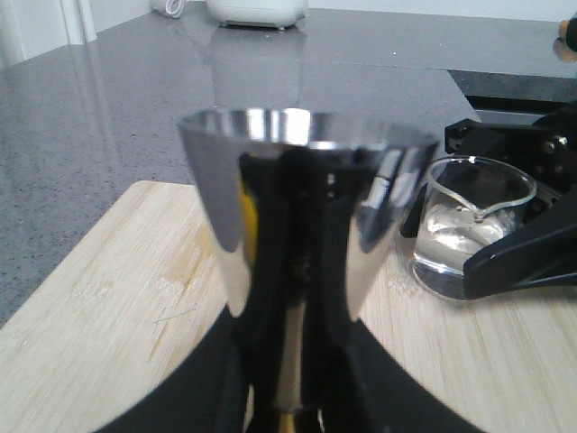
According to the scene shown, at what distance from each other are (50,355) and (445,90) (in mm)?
562

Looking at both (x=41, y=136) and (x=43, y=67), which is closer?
(x=41, y=136)

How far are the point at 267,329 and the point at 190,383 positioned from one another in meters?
0.015

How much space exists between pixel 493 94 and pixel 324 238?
743mm

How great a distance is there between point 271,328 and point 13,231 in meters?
0.284

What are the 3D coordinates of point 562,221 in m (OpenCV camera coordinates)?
(0.119, 0.010, 0.195)

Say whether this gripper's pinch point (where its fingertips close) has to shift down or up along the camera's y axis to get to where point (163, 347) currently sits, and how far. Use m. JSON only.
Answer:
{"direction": "down", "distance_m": 0.032}

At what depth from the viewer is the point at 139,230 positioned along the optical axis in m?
0.269

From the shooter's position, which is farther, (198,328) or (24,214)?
(24,214)

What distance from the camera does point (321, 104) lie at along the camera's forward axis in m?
0.541

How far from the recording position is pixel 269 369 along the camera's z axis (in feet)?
0.257

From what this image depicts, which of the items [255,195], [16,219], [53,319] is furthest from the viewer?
[16,219]

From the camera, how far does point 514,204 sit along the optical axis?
0.201 meters

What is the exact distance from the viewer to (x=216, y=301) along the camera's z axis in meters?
0.220

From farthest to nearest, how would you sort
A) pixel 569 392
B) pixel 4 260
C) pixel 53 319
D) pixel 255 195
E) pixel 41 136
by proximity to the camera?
pixel 41 136 → pixel 4 260 → pixel 53 319 → pixel 569 392 → pixel 255 195

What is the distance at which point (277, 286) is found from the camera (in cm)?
7.1

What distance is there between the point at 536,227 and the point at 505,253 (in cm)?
1.8

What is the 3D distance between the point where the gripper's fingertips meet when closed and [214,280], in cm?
12.4

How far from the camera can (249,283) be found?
7.3 cm

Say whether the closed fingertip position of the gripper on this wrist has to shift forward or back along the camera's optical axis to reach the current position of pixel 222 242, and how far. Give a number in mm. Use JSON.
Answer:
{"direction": "back", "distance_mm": 37}

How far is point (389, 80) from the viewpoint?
2.086 feet

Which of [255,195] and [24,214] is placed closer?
[255,195]

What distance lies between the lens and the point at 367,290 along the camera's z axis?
22.0 cm

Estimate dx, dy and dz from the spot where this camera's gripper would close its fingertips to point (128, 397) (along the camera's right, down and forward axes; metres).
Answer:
(-0.062, 0.044, 0.058)

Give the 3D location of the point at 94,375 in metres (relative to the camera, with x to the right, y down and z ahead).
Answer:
(-0.079, 0.072, 0.182)

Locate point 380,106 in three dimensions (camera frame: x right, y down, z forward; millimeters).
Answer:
(111, -111, 540)

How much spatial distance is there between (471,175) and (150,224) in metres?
0.188
